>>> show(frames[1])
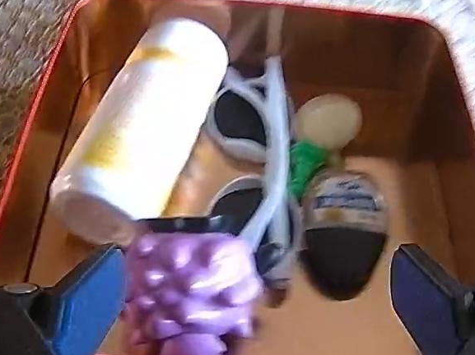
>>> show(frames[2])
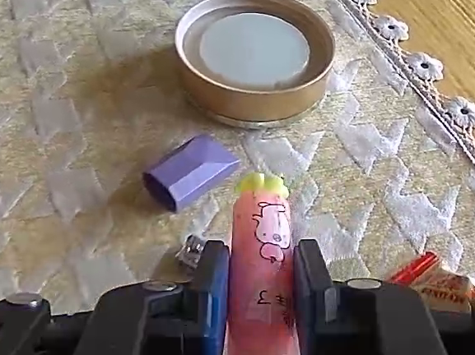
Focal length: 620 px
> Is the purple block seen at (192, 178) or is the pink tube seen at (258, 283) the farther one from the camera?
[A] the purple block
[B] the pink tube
A
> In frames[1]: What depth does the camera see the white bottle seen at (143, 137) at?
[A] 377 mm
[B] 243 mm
B
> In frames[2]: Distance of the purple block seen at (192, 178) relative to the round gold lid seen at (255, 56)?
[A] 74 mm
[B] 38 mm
A
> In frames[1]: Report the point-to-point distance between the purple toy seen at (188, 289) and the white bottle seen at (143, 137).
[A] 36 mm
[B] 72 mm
B
